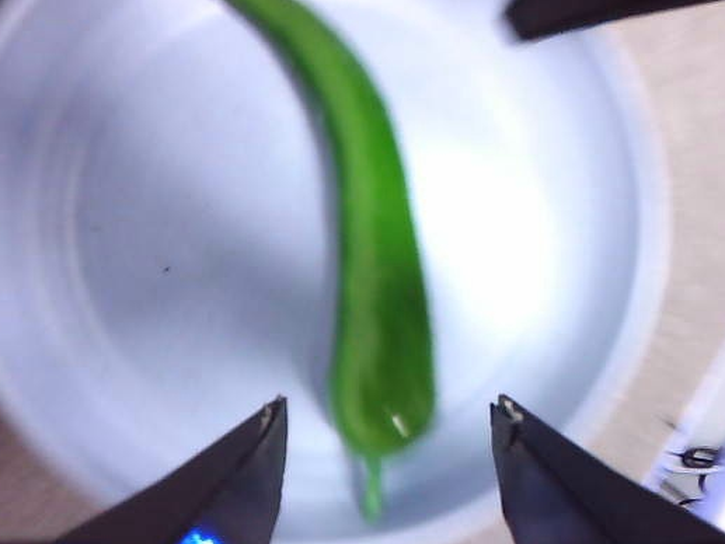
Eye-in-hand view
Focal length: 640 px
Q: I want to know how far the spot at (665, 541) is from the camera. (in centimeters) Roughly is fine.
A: Roughly 7 cm.
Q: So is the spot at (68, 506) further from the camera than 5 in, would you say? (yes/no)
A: Yes.
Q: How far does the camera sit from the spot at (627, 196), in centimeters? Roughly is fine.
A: Roughly 30 cm.
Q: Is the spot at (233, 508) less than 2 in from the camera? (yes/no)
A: No.
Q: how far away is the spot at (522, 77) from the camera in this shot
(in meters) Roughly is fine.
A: Roughly 0.30 m.
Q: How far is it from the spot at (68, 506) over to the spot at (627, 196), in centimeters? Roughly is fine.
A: Roughly 28 cm.
